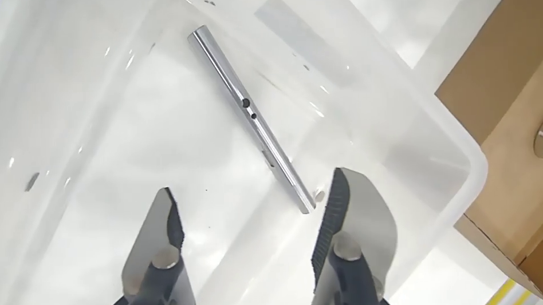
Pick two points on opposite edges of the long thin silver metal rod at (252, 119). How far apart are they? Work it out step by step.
Real span ≈ 16.3 cm
Endpoints: (195, 30), (311, 210)
Span in the image = √((311 − 195)² + (210 − 30)²) = 214 px
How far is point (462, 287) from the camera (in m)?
0.361
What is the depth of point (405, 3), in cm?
20.9
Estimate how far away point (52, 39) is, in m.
0.154
